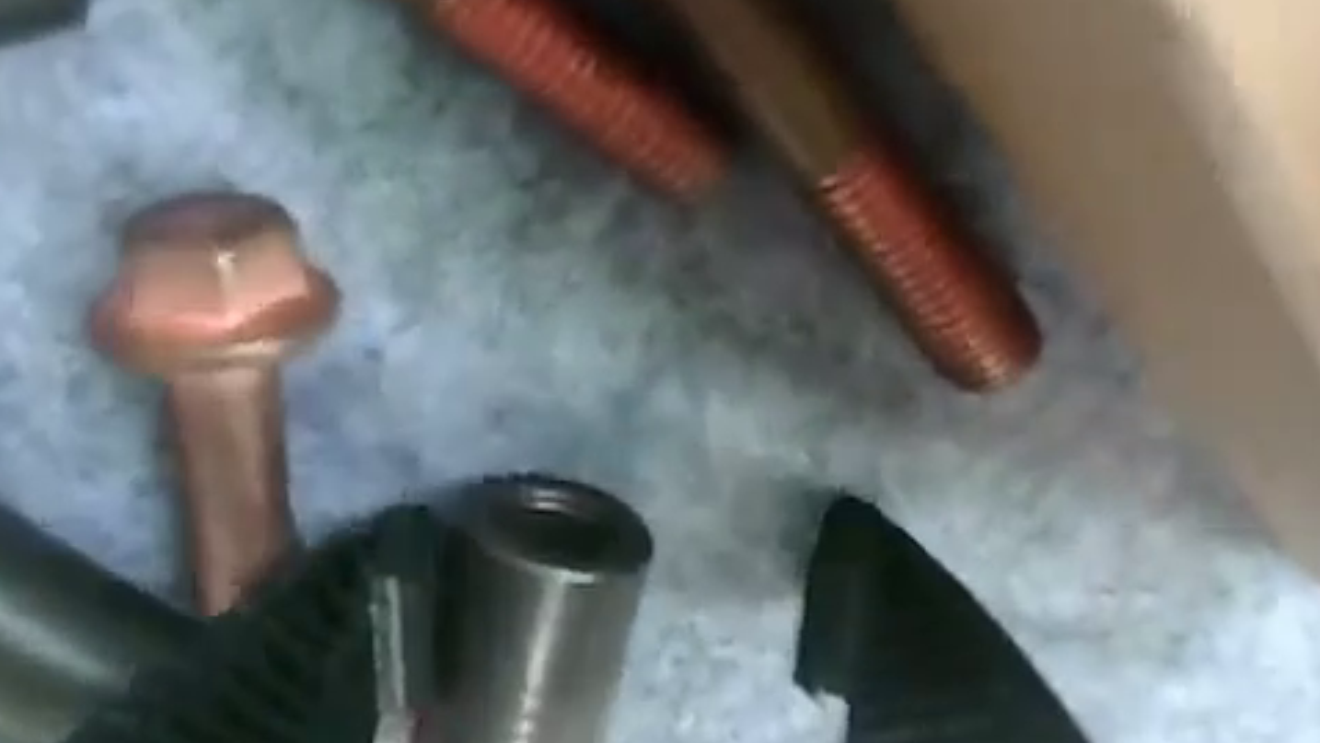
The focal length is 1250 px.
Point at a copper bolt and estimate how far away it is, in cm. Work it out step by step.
Location: (219, 299)
Edge pixels: (169, 199), (289, 500)
Apparent size = sqrt((289 - 169)^2 + (500 - 199)^2) = 324 px
True size: about 2.9 cm
Depth = focal length * true size / apparent size = 1250 * 2.9 / 324 = 11.2 cm
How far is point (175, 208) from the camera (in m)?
0.106
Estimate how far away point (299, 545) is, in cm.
11.9
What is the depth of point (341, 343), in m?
0.117
